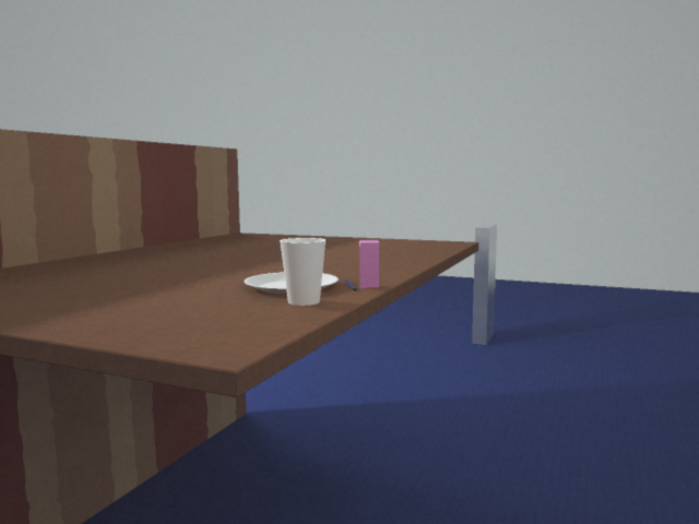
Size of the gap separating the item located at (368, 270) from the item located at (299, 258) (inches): 4
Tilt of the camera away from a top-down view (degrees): 82
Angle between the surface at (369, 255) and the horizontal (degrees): 90
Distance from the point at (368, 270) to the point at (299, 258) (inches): 8
